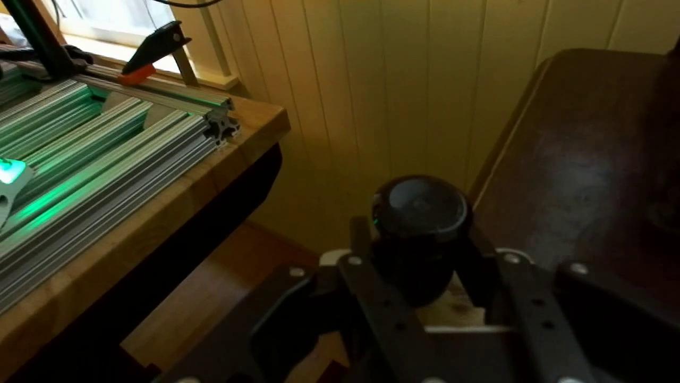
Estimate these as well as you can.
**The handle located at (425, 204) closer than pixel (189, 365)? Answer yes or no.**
No

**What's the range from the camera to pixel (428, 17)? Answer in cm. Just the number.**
58.5

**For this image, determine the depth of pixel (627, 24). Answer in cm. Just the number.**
45.3

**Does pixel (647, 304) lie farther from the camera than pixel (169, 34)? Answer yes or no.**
No

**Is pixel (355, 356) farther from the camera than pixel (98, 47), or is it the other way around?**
pixel (98, 47)

